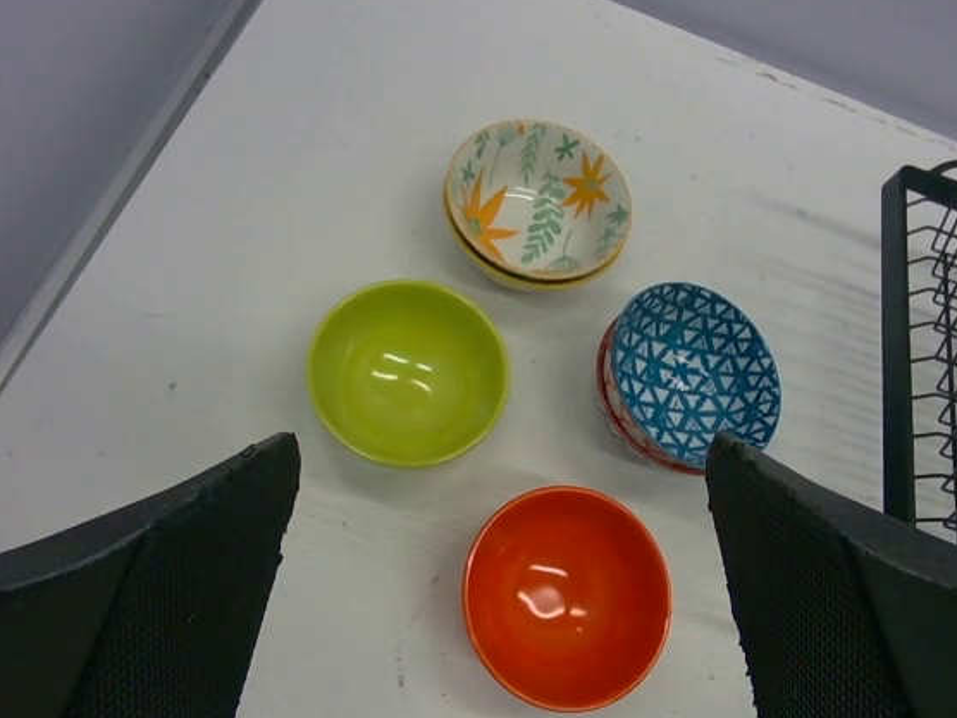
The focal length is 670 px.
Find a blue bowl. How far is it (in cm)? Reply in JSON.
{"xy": [696, 372], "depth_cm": 44.7}
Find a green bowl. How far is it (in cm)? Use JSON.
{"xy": [408, 367], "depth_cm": 40.4}
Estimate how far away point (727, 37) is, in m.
0.630
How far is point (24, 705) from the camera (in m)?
0.069
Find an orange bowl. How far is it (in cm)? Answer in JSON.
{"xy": [565, 574], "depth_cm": 38.0}
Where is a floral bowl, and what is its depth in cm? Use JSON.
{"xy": [539, 204], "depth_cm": 47.5}
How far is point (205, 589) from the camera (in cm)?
10.7
